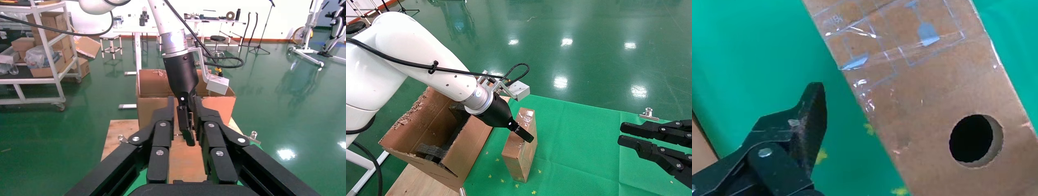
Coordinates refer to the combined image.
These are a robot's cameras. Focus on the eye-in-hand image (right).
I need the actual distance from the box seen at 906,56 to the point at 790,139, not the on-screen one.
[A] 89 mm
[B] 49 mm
B
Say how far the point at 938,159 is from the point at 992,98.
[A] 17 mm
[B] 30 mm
B
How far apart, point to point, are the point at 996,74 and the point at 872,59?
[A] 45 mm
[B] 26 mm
A
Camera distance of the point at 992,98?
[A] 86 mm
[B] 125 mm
B
